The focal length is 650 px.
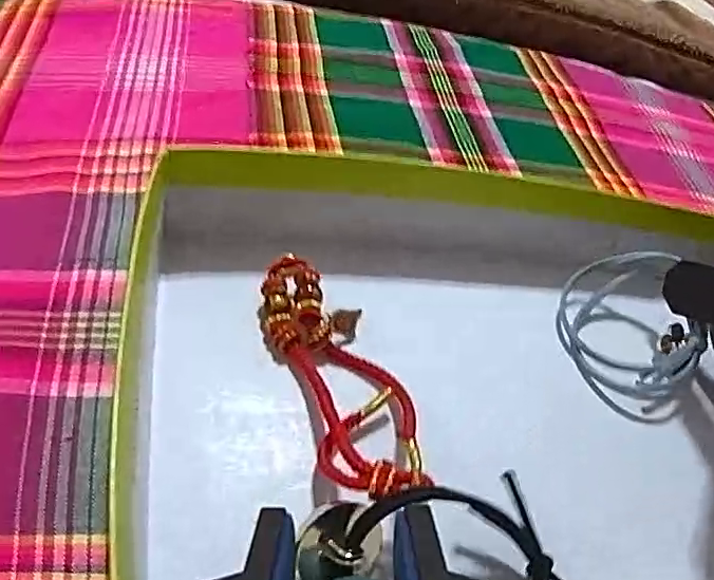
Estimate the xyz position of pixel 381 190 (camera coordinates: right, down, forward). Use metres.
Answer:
(0.007, -0.029, 0.190)

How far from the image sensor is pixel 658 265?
22.5 centimetres

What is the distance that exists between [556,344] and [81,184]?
0.525 feet

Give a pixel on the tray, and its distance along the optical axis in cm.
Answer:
[141,310], 14.0 cm

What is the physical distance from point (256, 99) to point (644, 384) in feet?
0.584

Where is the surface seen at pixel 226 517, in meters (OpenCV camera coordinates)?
(-0.029, 0.050, 0.136)

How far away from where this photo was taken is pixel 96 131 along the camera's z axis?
217 mm

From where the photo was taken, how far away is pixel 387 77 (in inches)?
11.20

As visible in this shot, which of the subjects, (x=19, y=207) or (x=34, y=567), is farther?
(x=19, y=207)

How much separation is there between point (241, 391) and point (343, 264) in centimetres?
5.4

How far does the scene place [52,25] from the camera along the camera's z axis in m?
0.260

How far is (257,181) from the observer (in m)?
0.180

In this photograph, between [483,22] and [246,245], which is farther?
[483,22]

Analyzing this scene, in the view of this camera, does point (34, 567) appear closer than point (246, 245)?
Yes

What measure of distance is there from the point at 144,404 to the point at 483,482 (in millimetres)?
85

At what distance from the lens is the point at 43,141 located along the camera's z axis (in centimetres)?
20.8

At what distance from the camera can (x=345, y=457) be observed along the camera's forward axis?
0.466 feet

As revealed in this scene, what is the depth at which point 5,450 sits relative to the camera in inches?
5.26
